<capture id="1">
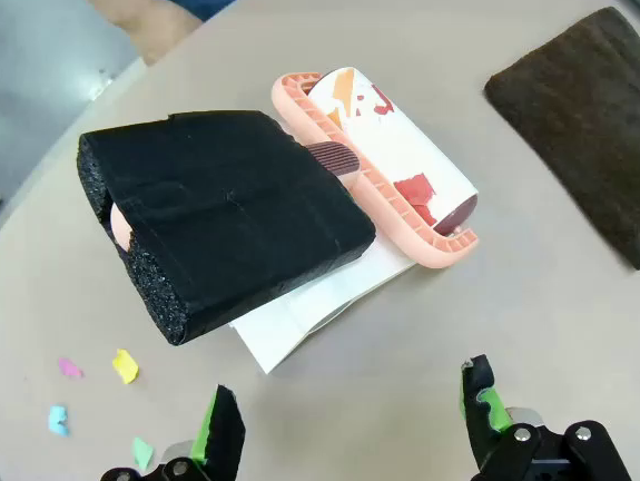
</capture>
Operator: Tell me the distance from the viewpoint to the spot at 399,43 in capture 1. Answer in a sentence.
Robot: Its depth is about 26.9 cm.
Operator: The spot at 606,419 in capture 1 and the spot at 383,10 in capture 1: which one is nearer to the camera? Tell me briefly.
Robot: The spot at 606,419 in capture 1, I think.
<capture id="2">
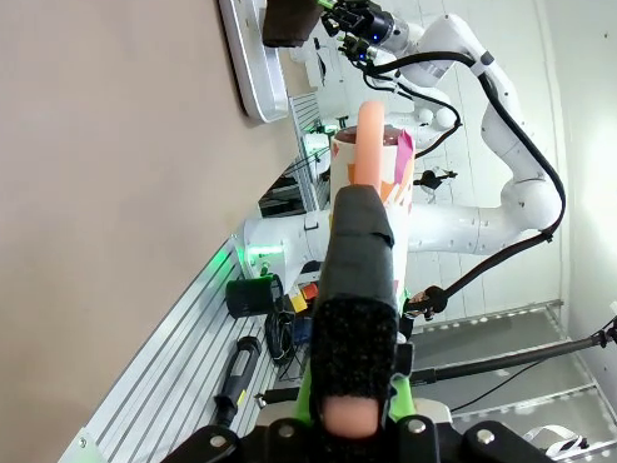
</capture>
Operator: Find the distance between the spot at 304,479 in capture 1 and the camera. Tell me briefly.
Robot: Depth: 22.1 cm.
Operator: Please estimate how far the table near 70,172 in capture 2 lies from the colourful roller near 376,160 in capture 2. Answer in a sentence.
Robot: It comes to 23.0 cm.
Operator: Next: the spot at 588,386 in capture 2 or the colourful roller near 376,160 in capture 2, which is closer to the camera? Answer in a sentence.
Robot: The colourful roller near 376,160 in capture 2 is in front.
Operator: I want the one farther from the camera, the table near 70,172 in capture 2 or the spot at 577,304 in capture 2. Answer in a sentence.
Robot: The farther one is the spot at 577,304 in capture 2.
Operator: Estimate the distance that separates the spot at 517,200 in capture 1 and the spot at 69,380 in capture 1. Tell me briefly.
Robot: About 34.6 cm.
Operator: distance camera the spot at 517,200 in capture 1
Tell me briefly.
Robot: 23.5 cm from the camera.
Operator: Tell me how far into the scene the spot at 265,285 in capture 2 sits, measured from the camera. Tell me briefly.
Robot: Around 90.2 cm.
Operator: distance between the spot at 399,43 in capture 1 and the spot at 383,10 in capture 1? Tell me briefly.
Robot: Straight line: 3.6 cm.
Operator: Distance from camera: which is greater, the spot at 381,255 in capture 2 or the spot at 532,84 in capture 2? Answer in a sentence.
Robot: The spot at 532,84 in capture 2 is further.
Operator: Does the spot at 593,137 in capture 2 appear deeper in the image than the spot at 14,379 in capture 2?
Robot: yes
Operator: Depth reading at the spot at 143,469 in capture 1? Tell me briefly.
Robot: 23.6 cm.
